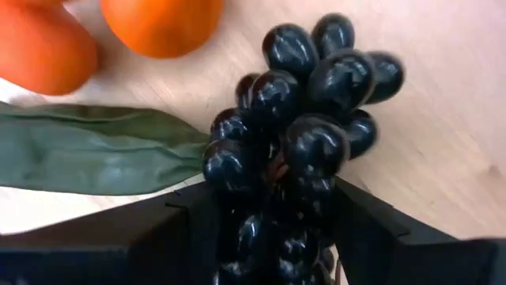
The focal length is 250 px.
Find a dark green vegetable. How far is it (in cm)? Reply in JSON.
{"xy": [84, 150], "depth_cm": 11.3}
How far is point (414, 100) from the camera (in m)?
0.104
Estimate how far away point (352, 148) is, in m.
0.083
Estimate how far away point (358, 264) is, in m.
0.071
